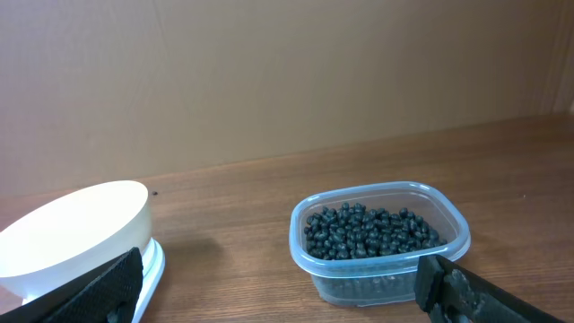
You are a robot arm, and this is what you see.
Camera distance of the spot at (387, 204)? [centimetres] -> About 33.2cm from the camera.
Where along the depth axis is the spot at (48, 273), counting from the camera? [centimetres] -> Roughly 26.1cm from the viewpoint.
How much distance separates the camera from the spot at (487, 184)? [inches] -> Its depth is about 16.5in.
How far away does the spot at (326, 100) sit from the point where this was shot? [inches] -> About 23.2in from the camera.
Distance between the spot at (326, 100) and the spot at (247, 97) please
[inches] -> I get 6.3in.
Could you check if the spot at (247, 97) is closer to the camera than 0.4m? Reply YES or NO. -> NO.
